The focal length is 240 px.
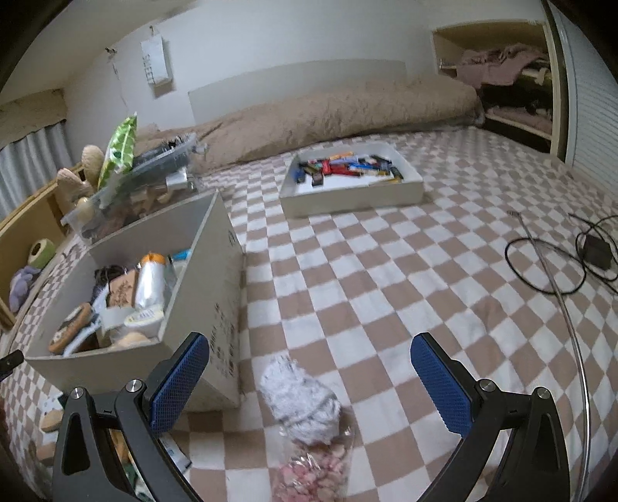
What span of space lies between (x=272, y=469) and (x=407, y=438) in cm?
10.8

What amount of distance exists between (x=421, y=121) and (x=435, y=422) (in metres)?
1.01

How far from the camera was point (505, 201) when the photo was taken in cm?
35.7

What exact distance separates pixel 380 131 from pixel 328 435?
970 millimetres

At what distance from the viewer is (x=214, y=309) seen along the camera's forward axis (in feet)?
0.68

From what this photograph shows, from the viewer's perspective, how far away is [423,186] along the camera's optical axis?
0.38 meters

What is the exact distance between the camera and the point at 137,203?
397 mm

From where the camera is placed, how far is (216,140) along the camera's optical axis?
82.0cm

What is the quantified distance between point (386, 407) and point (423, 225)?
0.933 feet

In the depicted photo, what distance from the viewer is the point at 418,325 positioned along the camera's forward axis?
218mm

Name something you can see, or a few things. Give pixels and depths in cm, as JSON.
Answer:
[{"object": "box", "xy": [216, 309], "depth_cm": 20.9}, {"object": "fluffy white ball", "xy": [299, 400], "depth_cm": 14.9}]

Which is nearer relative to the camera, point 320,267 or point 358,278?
point 358,278

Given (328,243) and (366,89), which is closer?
(328,243)

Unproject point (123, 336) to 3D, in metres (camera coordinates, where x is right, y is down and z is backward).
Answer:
(-0.185, 0.070, -0.173)

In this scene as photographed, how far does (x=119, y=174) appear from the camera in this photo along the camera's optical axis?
324 millimetres

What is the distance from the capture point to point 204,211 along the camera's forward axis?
325 millimetres

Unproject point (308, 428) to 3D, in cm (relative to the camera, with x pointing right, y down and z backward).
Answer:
(-0.2, 11.1, -13.5)

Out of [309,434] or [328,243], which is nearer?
[309,434]
